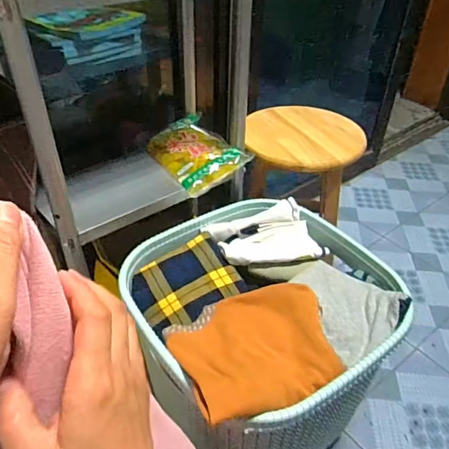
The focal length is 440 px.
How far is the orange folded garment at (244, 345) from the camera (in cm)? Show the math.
Endpoints: (175, 359), (318, 299)
True span: about 21.8 cm
Span in pixels = sqrt((318 - 175)^2 + (359 - 299)^2) = 155 px
Depth = focal length * true span / span in pixels = 440 * 21.8 / 155 = 61.9 cm
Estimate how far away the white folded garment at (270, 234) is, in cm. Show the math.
Endpoints: (201, 229), (329, 253)
True span: about 24.2 cm
Span in pixels = sqrt((329 - 201)^2 + (253 - 229)^2) = 130 px
Depth = focal length * true span / span in pixels = 440 * 24.2 / 130 = 81.9 cm
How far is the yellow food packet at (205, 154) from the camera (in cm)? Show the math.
Endpoints: (170, 124), (225, 179)
True span: about 15.6 cm
Span in pixels = sqrt((225 - 170)^2 + (179 - 124)^2) = 78 px
Depth = focal length * true span / span in pixels = 440 * 15.6 / 78 = 88.0 cm
